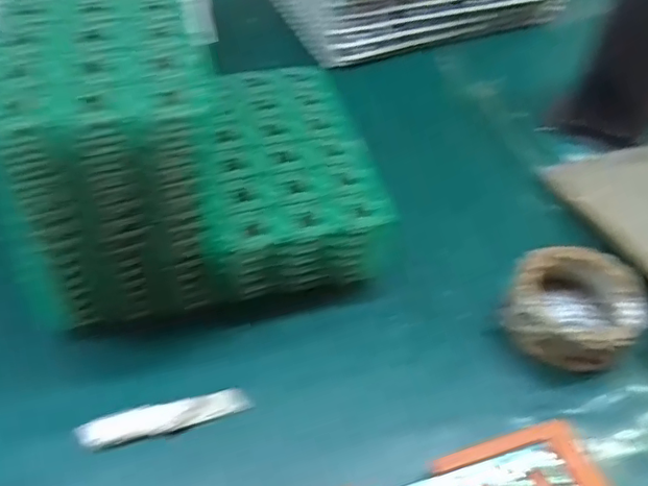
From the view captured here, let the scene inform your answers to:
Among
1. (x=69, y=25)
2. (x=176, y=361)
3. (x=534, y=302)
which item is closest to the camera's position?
(x=69, y=25)

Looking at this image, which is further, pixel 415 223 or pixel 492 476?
pixel 415 223

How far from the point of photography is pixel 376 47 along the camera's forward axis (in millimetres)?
647

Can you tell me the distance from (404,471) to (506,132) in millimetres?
371

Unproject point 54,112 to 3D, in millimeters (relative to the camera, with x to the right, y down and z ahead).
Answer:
(-136, -66, 286)

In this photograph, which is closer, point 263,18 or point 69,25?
point 69,25

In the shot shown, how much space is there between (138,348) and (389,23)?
0.42 metres

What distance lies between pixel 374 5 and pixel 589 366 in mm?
413

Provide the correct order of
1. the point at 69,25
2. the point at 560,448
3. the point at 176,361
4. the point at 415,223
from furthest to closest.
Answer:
the point at 415,223 > the point at 176,361 > the point at 560,448 > the point at 69,25

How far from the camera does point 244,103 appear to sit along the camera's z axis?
477 millimetres

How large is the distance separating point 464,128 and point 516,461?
0.36 meters

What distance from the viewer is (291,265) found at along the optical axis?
419 mm

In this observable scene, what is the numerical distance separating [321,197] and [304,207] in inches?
0.60

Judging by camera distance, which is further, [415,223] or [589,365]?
[415,223]

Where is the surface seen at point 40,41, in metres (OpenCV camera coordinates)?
(-0.161, -0.115, 0.321)

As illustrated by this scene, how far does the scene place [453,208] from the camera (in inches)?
23.06

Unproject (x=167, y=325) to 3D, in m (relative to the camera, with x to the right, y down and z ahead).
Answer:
(-0.126, 0.067, 0.463)

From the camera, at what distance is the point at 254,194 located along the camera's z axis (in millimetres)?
415

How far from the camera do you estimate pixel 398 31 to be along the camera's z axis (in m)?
0.64

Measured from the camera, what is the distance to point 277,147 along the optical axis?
1.480 ft

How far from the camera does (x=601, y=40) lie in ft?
1.92

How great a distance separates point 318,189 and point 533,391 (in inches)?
8.09

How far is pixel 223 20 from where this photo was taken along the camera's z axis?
64.8 cm
